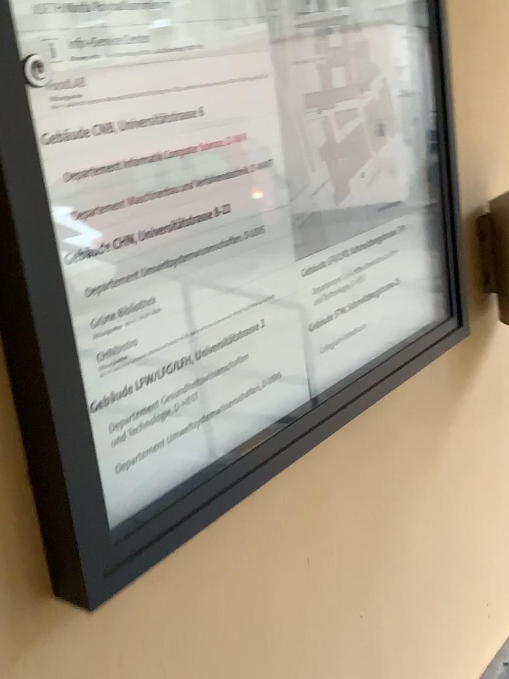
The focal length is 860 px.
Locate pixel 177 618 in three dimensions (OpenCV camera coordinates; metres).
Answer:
(-0.10, 0.36, 1.13)

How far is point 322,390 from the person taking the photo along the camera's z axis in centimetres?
131

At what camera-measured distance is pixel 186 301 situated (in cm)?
105

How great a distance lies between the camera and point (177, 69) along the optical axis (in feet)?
3.27

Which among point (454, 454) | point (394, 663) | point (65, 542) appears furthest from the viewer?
point (454, 454)

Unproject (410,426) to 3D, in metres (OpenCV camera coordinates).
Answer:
(0.29, 0.16, 1.62)

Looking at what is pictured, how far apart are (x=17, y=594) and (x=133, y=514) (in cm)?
16

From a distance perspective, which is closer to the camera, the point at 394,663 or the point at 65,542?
the point at 65,542

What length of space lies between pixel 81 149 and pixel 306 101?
43 centimetres

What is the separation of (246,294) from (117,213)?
0.83ft

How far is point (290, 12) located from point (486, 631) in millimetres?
1423

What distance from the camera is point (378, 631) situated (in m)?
1.57

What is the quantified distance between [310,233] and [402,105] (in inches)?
13.3

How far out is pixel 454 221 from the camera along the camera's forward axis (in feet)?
5.51

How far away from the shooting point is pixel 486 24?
185 centimetres

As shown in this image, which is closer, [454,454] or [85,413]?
[85,413]

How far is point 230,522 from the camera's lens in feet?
3.99

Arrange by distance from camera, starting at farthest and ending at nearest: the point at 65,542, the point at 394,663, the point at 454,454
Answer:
the point at 454,454 → the point at 394,663 → the point at 65,542

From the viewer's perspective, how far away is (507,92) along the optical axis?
1.93m

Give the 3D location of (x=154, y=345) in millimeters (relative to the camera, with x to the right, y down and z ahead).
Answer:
(-119, 8, 1011)

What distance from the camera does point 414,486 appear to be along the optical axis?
1.64m

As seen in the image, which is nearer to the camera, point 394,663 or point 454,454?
point 394,663

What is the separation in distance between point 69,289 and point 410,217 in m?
0.76
